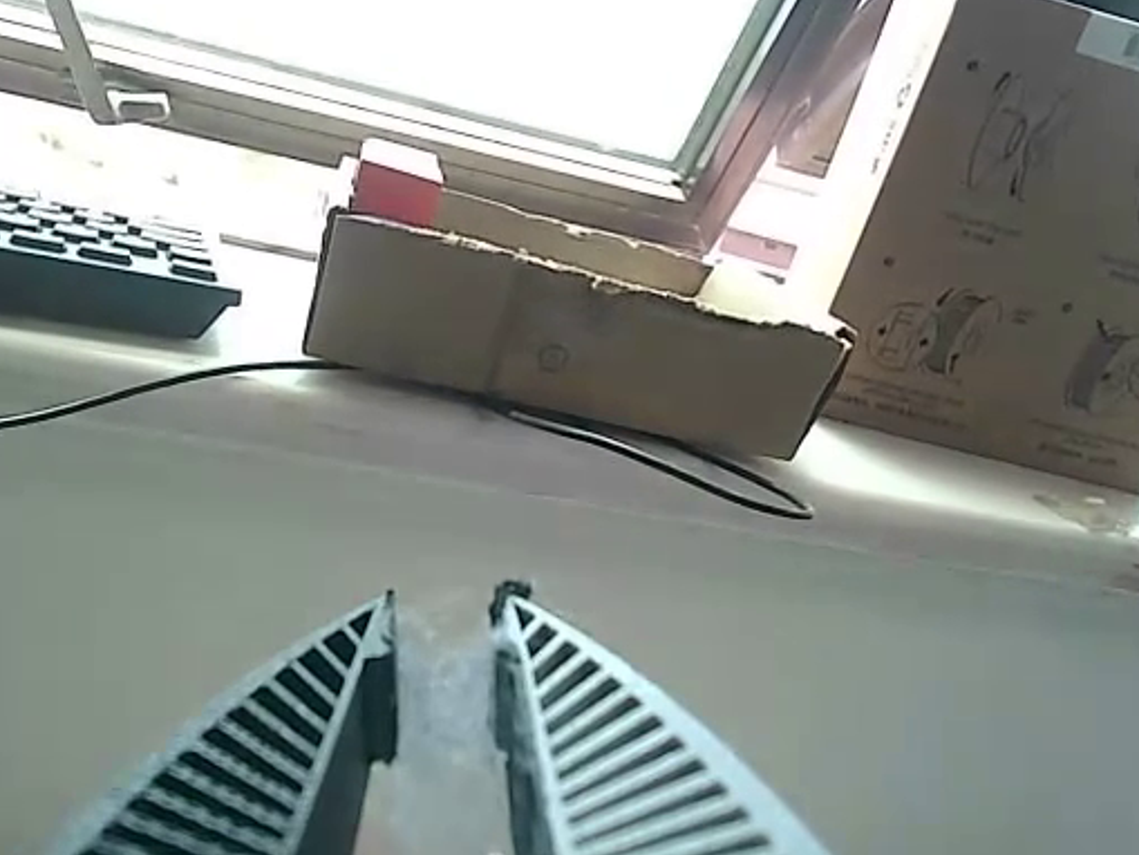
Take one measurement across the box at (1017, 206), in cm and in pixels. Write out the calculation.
True size: about 18.5 cm
Endpoints: (959, 446), (1067, 5)
Size in pixels = sqrt((1067 - 959)^2 + (446 - 5)^2) = 454 px
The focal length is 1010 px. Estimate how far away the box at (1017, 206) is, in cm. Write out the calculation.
Distance = focal length * true size / size in pixels = 1010 * 18.5 / 454 = 41.2 cm
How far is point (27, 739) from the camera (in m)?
0.398
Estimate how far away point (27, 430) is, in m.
0.340
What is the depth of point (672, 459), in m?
0.362
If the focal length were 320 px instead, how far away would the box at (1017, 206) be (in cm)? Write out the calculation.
Distance = focal length * true size / size in pixels = 320 * 18.5 / 454 = 13.0 cm
